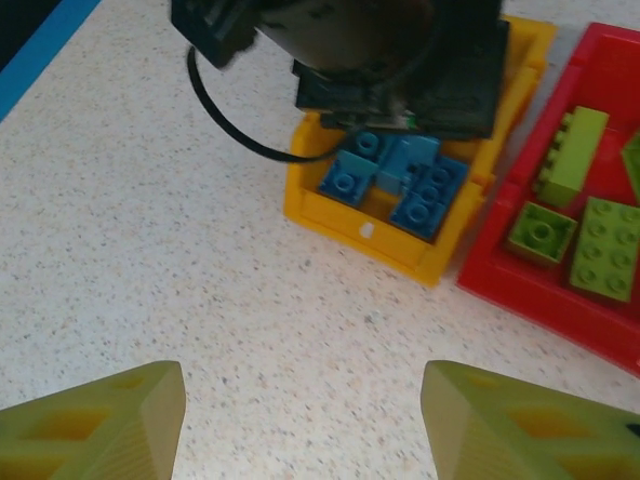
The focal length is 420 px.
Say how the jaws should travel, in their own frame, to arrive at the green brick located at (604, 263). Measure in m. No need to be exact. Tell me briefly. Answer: Move 0.19 m right, 0.06 m down and 0.15 m forward.
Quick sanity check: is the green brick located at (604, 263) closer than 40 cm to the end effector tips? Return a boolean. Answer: True
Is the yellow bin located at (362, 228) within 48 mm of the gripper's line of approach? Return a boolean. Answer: False
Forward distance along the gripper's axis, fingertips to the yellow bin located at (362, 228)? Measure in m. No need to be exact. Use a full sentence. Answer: Looking down the gripper's axis, the fingertips are behind the yellow bin located at (362, 228) by 0.19 m.
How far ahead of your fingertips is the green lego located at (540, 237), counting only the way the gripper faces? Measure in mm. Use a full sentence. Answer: In the pointing direction, the distance still to close between the jaws and the green lego located at (540, 237) is 179 mm.
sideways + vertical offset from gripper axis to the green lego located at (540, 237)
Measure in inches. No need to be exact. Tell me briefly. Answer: Move the gripper 6 in right and 2 in down.
